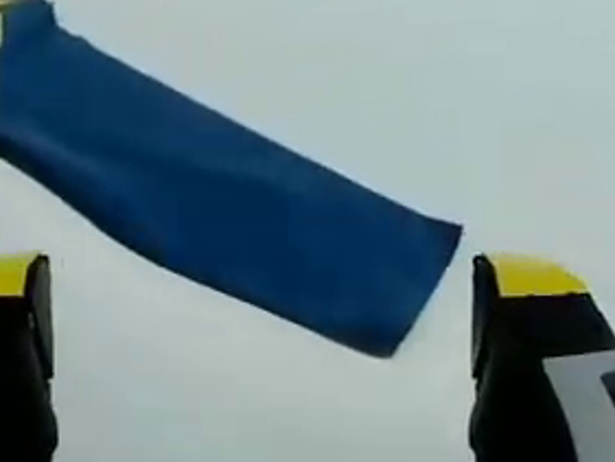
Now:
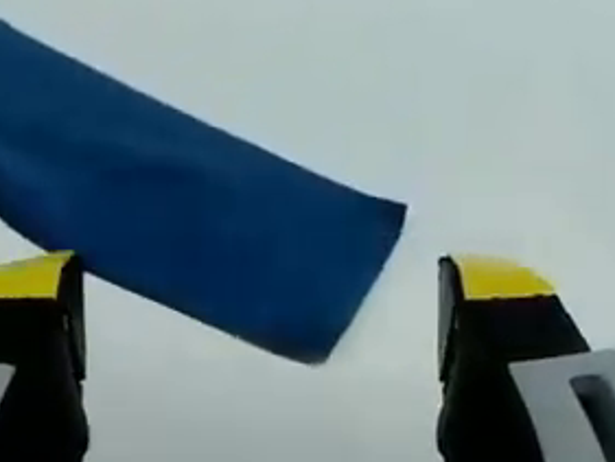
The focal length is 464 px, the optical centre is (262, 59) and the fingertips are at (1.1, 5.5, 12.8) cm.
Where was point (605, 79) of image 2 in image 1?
out of view
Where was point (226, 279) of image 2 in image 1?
[305, 283]
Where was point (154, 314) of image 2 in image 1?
[239, 312]
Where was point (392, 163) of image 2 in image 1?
[440, 184]
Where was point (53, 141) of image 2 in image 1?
[142, 155]
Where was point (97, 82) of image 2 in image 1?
[178, 102]
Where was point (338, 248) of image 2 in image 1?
[400, 261]
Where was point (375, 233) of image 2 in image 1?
[433, 250]
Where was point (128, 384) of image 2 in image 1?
[195, 376]
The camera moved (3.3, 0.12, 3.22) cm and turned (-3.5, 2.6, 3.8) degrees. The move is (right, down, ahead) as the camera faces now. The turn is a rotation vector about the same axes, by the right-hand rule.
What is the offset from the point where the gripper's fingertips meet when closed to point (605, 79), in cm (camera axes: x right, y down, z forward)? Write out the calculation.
Match in image 1: out of view, so can't triangulate
Estimated depth ~ 26.2 cm
Right of the camera ~ 24.1 cm
Down from the camera ~ 1.5 cm
Offset = (right, down, depth) - fingertips = (24.1, 1.5, 26.2) - (1.1, 5.5, 12.8) = (23.0, -4.0, 13.4) cm
Between the fingers? no
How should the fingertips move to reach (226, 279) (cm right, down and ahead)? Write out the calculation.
Match in image 1: (305, 283)
Lens distortion: too large to triangulate
Estimated depth ~ 18.1 cm
Right of the camera ~ -1.5 cm
Down from the camera ~ 9.4 cm
Offset = (right, down, depth) - fingertips = (-1.5, 9.4, 18.1) - (1.1, 5.5, 12.8) = (-2.6, 3.9, 5.3) cm
Between the fingers? no
